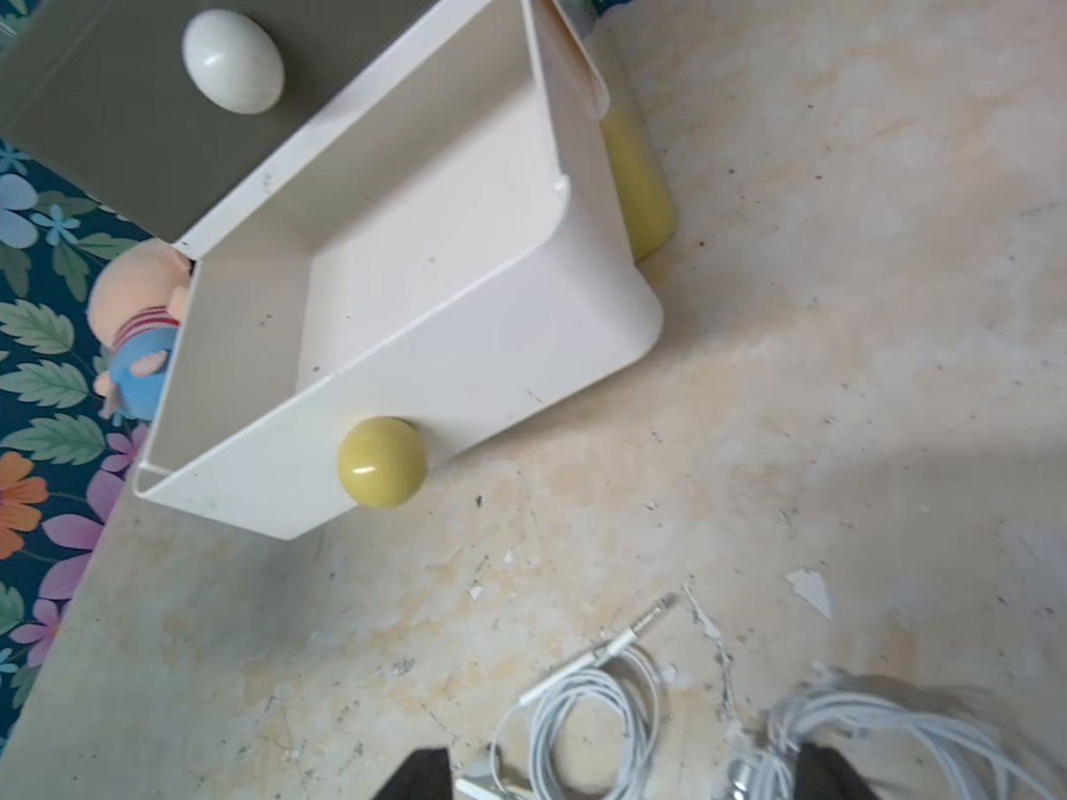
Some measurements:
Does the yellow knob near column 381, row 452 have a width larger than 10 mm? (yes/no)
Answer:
Yes
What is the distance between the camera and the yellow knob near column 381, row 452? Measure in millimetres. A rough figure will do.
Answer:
188 mm
